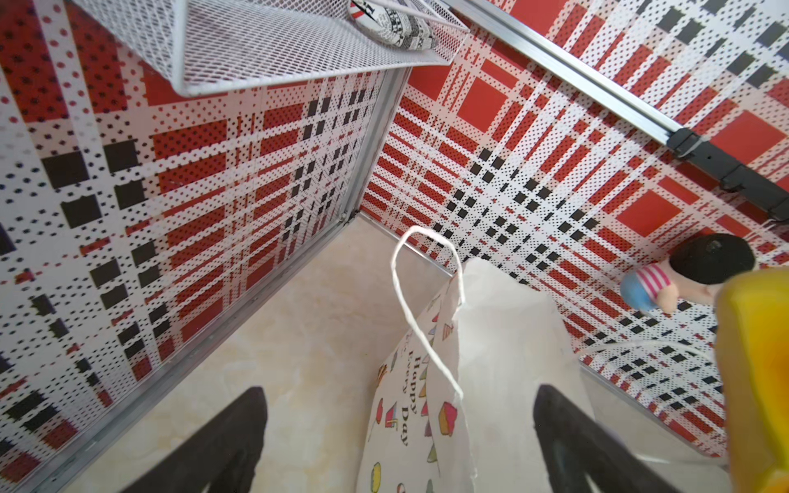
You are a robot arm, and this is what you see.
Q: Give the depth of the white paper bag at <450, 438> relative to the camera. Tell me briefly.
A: The camera is 0.184 m from the white paper bag.
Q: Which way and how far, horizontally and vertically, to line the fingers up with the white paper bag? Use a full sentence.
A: Move 0.035 m right and 0.104 m down to align with the white paper bag.
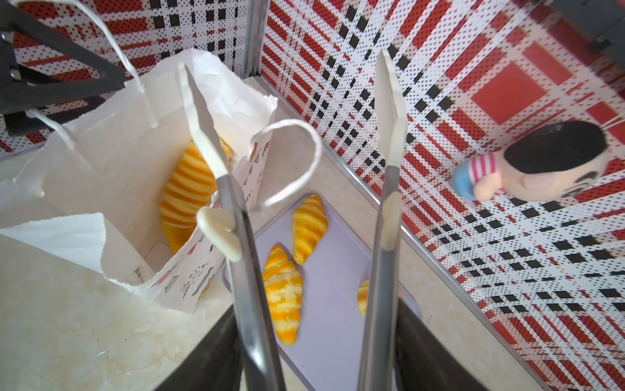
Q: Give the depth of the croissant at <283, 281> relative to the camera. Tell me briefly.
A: The camera is 0.376 m from the croissant at <283, 281>.
